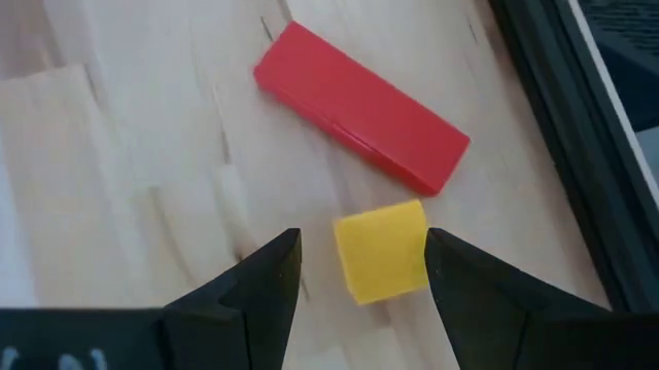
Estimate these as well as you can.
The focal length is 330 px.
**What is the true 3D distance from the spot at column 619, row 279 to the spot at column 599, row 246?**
Best guess: 1.5cm.

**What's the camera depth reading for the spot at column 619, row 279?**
13.9cm or so.

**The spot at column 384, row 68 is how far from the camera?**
Estimated at 15.2cm.

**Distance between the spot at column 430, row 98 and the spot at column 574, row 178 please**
Around 7.2cm.

